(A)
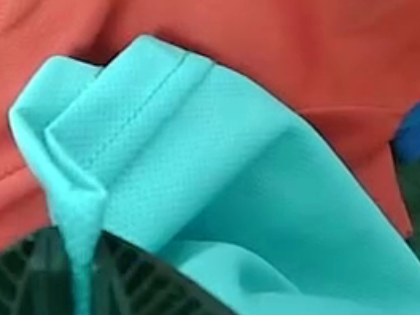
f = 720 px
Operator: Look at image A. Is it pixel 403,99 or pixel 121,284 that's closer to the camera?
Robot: Pixel 121,284.
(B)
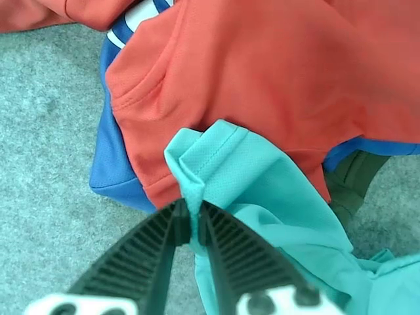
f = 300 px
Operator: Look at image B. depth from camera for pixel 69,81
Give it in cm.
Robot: Approx. 18.8 centimeters.
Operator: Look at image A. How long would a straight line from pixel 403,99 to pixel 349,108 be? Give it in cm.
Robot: Approx. 1.6 centimeters.
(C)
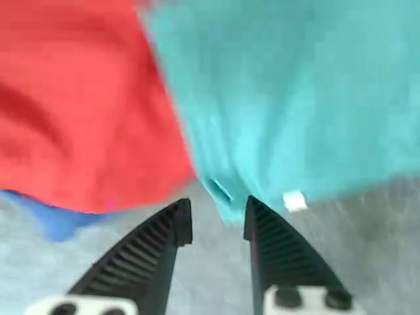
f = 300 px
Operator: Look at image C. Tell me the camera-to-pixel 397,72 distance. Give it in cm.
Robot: Approx. 18.8 centimeters.
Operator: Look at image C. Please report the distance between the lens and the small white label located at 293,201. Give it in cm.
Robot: Approx. 22.1 centimeters.
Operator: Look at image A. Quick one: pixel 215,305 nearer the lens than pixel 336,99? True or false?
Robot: True.
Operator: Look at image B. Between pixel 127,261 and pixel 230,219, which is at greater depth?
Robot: Pixel 230,219.
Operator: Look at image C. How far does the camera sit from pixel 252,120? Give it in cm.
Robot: Approx. 19.4 centimeters.
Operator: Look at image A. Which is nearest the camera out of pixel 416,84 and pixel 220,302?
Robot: Pixel 220,302.
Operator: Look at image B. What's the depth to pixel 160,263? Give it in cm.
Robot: Approx. 9.3 centimeters.
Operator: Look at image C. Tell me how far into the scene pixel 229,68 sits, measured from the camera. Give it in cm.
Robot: Approx. 18.0 centimeters.
